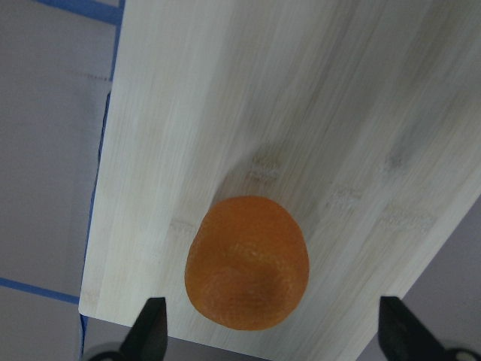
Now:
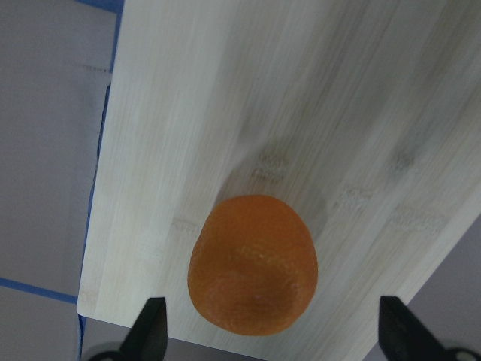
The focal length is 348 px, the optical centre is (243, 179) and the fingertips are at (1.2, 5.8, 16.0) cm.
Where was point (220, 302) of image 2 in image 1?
[216, 298]
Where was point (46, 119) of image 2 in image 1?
[49, 126]
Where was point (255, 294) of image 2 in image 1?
[248, 289]
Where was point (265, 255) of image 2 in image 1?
[257, 252]
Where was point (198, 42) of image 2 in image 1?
[194, 50]
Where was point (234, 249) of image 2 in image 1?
[228, 247]
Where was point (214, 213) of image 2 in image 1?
[210, 214]
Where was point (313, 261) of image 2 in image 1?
[303, 258]
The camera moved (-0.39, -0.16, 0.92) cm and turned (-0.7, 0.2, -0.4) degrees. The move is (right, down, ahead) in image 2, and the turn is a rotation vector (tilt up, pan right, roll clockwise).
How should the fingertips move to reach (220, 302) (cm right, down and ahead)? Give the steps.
Match in image 1: (216, 298)
Lens distortion: small
With the camera's turn undone = (216, 298) rotated by (0.7, -0.2, 0.4) degrees = (214, 293)
Disparity in y = 293 - 302 = -9 px, too small to triangulate
Depth ≈ 16.7 cm
Right of the camera = (x - centre x) * depth / focal length = (220 - 243) * 16.7 / 348 = -1.1 cm
Down from the camera = (y - centre y) * depth / focal length = (302 - 179) * 16.7 / 348 = 5.9 cm
From the fingertips = (right, down, depth) - fingertips = (-1.1, 5.9, 16.7) - (1.2, 5.8, 16.0) = (-2.3, 0.1, 0.7) cm
Between the fingers? maybe
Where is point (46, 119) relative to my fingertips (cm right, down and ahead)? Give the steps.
Match in image 1: (49, 126)
Lens distortion: small
With the camera's turn undone = (49, 126) rotated by (0.7, -0.2, 0.4) degrees = (47, 120)
Disparity in x = 47 - 46 = 1 px, too small to triangulate
Depth ≈ 20.4 cm
Right of the camera = (x - centre x) * depth / focal length = (46 - 243) * 20.4 / 348 = -11.5 cm
Down from the camera = (y - centre y) * depth / focal length = (119 - 179) * 20.4 / 348 = -3.5 cm
From the fingertips = (right, down, depth) - fingertips = (-11.5, -3.5, 20.4) - (1.2, 5.8, 16.0) = (-12.7, -9.3, 4.4) cm
Between the fingers? no
